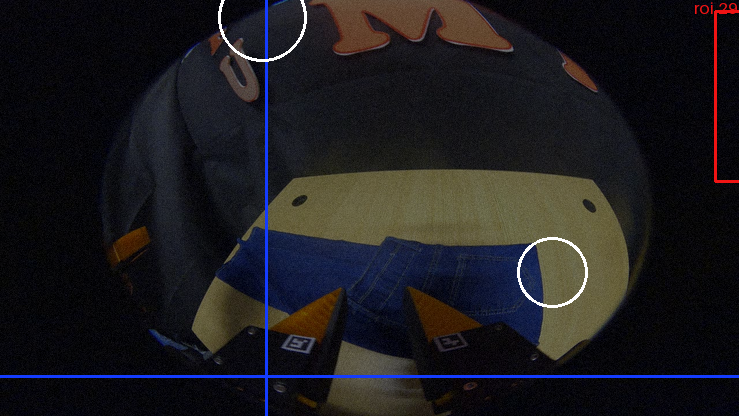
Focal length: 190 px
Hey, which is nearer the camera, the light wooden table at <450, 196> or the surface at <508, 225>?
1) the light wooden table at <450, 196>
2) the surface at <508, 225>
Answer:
2)
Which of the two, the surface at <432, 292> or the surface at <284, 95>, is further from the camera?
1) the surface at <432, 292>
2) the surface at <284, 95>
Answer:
2)
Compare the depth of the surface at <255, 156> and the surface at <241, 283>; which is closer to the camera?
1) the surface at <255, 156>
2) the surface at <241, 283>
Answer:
2)
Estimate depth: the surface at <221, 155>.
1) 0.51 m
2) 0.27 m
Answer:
1)
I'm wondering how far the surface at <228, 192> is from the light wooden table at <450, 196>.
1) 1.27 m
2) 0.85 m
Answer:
2)
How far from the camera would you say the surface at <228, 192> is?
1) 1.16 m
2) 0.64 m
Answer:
2)
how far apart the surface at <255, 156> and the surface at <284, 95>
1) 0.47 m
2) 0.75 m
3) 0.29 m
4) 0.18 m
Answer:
3)
